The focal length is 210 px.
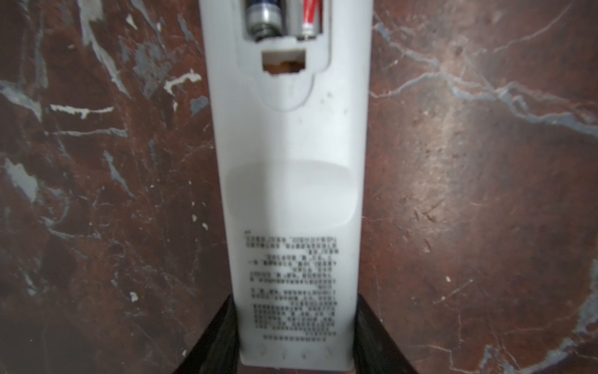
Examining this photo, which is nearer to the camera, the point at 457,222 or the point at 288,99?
the point at 288,99

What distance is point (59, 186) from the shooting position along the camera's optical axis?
10.5 cm

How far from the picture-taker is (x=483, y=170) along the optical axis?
7.5cm

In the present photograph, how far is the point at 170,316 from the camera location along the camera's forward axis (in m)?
0.116

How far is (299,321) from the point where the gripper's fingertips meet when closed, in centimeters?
1.6

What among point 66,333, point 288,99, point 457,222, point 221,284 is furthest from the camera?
point 66,333

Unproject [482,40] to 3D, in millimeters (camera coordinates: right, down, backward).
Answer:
(58, -42, -65)

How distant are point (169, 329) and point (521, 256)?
0.171 meters

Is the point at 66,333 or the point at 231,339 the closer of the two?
the point at 231,339

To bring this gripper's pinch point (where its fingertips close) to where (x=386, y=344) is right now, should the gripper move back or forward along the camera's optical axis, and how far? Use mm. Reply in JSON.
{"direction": "back", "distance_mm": 29}

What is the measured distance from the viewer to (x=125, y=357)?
0.432ft

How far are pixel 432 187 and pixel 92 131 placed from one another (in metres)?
0.145

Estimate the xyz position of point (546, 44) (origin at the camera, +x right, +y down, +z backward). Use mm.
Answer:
(75, -40, -63)

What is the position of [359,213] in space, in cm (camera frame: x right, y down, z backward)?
(2.0, 0.8, -6.8)

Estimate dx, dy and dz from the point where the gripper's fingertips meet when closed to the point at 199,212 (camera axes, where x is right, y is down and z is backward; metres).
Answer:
(-0.045, -0.040, -0.002)

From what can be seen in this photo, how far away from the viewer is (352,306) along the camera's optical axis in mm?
77

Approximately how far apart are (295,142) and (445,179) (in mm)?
58

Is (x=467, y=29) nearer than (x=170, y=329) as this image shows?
Yes

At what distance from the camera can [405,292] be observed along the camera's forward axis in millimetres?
91

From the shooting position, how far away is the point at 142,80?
0.276ft

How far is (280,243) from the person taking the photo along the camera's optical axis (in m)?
0.070

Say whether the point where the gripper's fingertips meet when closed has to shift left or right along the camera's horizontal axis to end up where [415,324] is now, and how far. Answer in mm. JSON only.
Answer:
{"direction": "right", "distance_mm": 54}

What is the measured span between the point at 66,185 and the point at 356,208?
0.455 feet

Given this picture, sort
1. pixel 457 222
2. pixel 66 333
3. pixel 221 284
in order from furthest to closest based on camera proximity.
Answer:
1. pixel 66 333
2. pixel 221 284
3. pixel 457 222

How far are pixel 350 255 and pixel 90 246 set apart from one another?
0.135 meters

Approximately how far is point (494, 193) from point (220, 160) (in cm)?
9.7

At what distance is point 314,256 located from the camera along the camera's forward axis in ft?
0.232
